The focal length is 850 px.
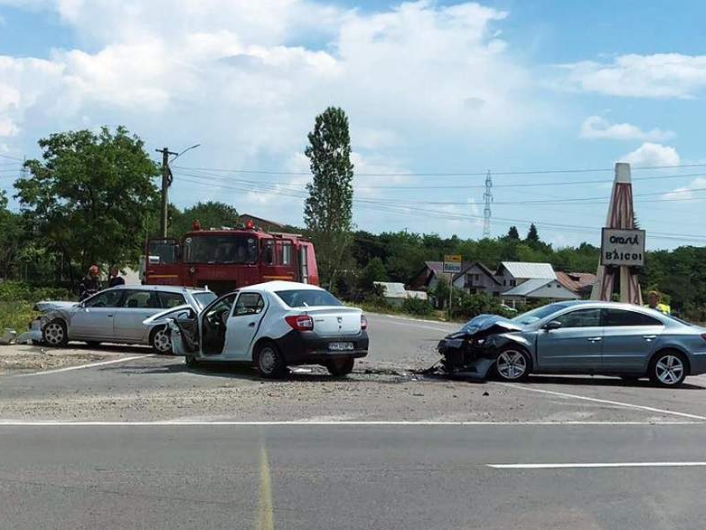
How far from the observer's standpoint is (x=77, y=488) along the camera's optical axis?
647 cm

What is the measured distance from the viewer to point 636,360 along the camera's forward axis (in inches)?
582

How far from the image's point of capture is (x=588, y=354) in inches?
580

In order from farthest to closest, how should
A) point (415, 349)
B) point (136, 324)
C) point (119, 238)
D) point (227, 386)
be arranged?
point (119, 238) → point (415, 349) → point (136, 324) → point (227, 386)

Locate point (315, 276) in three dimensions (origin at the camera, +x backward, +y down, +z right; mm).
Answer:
(-25043, 334, -1122)

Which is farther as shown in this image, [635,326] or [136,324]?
[136,324]

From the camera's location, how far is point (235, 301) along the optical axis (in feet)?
48.0

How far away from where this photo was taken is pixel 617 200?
24717mm

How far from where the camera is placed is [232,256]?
2135 cm

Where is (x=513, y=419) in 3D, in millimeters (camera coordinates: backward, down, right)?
(-10468, 1902, 1974)

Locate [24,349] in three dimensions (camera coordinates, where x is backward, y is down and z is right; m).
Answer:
(-18.02, 1.80, -6.98)

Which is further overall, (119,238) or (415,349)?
(119,238)

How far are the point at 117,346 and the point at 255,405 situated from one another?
9570 mm

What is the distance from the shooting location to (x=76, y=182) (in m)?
50.7

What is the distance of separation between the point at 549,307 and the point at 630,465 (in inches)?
319

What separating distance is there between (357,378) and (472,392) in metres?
2.37

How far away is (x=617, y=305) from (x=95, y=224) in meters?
41.2

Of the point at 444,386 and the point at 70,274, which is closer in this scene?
the point at 444,386

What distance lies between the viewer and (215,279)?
21.3 metres

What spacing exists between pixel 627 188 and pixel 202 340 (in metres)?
15.0

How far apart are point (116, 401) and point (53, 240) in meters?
45.5

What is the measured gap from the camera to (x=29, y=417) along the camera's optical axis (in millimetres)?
9720

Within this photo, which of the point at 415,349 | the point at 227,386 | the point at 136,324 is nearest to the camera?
the point at 227,386
